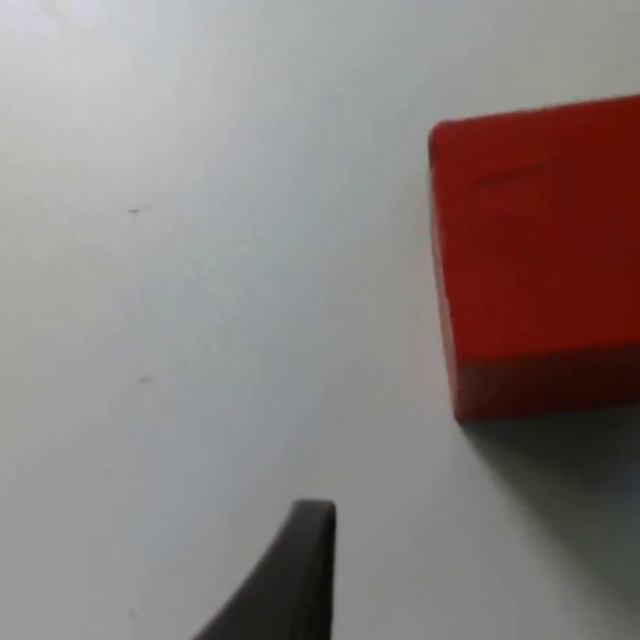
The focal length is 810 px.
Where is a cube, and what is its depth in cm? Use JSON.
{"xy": [568, 255], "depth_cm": 14.9}
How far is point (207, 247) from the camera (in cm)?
21.4
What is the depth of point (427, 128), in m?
0.220
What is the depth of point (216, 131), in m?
0.224
